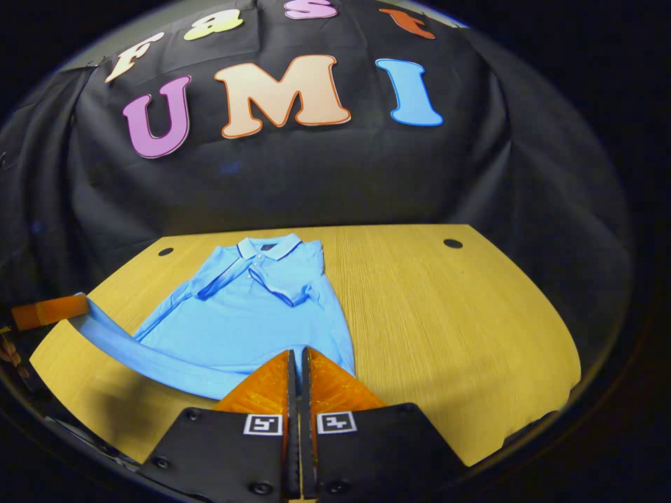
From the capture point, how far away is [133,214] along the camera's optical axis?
0.545m

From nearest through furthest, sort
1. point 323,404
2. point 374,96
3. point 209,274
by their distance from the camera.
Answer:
point 323,404 < point 209,274 < point 374,96

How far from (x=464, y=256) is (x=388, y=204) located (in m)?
0.286

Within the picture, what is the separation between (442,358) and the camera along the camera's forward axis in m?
0.243

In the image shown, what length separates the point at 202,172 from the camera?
0.534 meters

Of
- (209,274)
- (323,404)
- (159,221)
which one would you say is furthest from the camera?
(159,221)

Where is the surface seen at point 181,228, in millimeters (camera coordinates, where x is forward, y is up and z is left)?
(621, 96, 515)

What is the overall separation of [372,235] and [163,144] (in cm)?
68.7

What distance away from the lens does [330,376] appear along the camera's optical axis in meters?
0.104

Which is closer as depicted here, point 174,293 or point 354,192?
point 174,293

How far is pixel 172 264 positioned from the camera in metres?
0.470

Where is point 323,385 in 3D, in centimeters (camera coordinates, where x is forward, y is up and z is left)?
(9.5, -7.7, 0.3)

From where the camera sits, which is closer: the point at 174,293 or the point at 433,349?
the point at 433,349

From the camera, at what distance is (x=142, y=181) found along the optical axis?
0.492m

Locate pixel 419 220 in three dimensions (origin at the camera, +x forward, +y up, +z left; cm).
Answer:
(68.4, 11.3, -27.6)

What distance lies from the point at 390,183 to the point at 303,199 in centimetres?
25.8

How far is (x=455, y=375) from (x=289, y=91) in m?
0.751

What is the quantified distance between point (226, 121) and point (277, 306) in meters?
0.563

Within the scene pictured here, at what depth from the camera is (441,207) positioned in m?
0.667

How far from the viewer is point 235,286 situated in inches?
15.47

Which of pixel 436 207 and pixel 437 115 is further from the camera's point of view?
pixel 436 207

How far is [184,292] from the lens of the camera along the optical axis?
0.352m

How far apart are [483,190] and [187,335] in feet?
3.081
